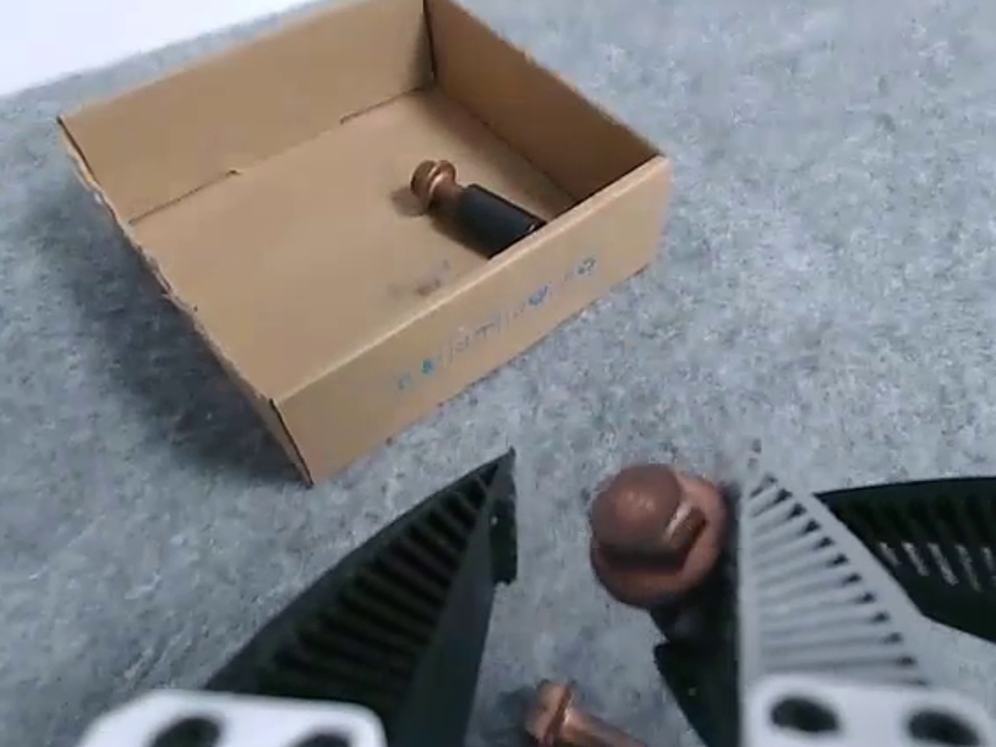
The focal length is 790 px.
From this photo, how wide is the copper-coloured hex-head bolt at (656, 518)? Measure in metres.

about 0.019 metres

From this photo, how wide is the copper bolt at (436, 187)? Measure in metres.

about 0.019 metres

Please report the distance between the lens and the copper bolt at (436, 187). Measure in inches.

about 11.7 inches

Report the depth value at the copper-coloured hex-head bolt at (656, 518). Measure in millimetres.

about 111 millimetres

